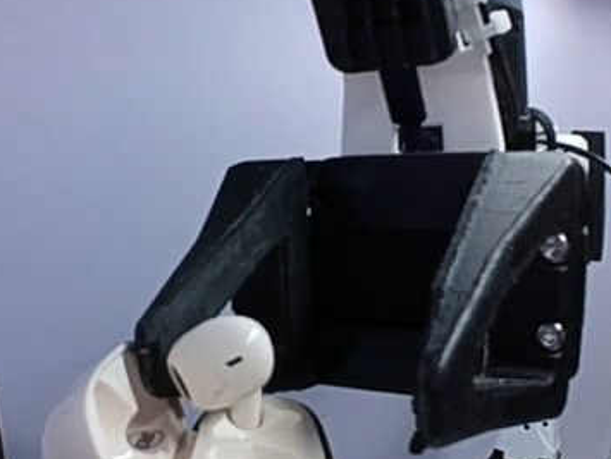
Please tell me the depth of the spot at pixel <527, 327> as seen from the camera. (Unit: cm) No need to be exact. I'd estimate 13 cm.
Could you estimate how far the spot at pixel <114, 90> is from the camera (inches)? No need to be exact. It's roughly 30 in from the lens.
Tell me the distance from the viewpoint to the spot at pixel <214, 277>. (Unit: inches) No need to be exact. The spot at pixel <214, 277> sits about 5 in away.
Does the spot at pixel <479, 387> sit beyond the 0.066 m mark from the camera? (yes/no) Yes.
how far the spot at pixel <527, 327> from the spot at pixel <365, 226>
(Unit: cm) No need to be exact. About 5 cm apart.
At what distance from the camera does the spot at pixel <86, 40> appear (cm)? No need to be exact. About 75 cm.
